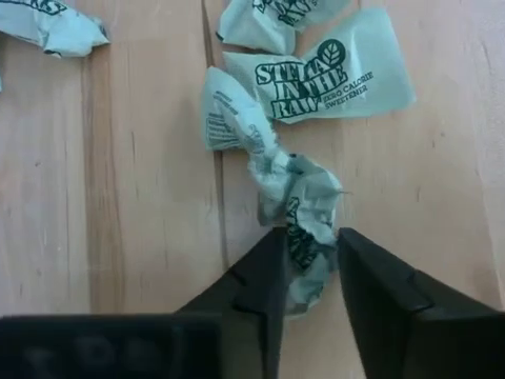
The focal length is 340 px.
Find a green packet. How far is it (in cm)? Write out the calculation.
Pixel: (346, 82)
Opposite edges: (256, 97), (401, 53)
Span in the image = √((401 − 256)² + (97 − 53)²) = 152 px
Physical span ≈ 4.6 cm
Depth = focal length × physical span ÷ span in the image = 340 × 4.6 ÷ 152 = 10.3 cm
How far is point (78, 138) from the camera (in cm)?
11.4
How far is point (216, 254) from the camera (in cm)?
11.0
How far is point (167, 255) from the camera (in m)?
0.110
